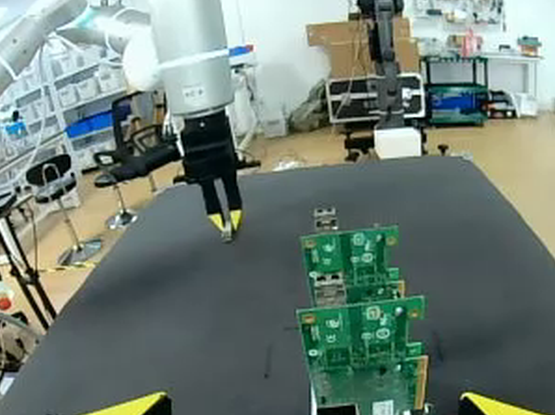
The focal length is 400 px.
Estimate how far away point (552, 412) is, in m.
0.27
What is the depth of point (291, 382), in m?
0.34
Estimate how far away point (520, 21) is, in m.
3.38
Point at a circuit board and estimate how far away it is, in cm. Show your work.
Position in the image: (347, 265)
Endpoints: (306, 271), (388, 263)
Size in the image = sqrt((388 - 306)^2 + (271 - 263)^2) = 82 px
True size ≈ 5.7 cm
Depth = focal length * true size / size in the image = 400 * 5.7 / 82 = 27.8 cm
